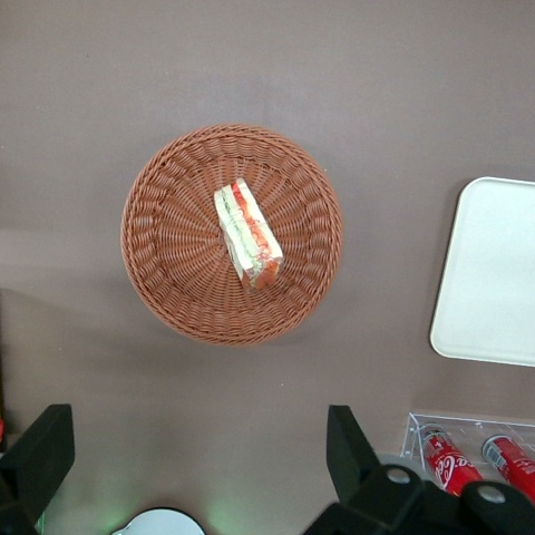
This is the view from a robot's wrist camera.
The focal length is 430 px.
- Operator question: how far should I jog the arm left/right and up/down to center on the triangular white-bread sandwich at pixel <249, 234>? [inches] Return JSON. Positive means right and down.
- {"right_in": 1.2, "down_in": -1.5}
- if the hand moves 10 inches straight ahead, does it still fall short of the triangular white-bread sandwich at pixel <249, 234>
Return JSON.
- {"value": true}
